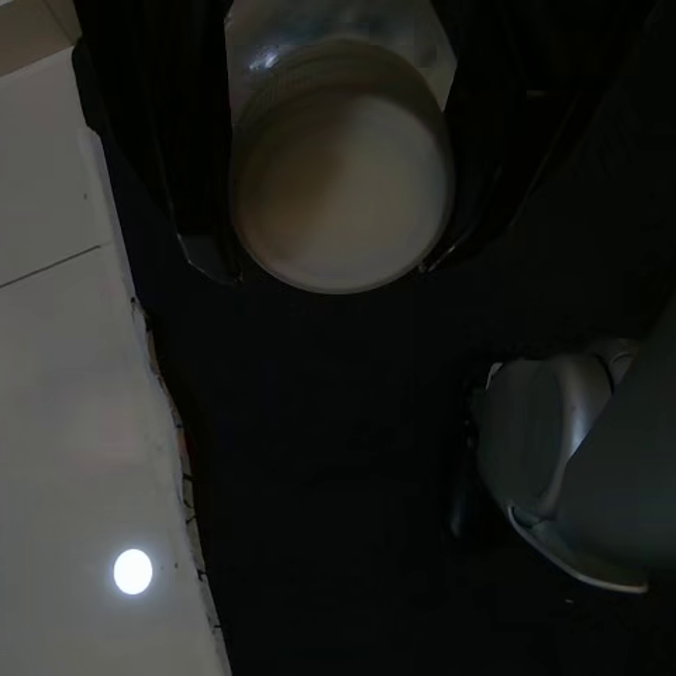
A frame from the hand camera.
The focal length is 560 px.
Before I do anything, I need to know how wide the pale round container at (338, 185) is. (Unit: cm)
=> 3.3 centimeters
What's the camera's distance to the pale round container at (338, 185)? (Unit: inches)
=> 3.3 inches
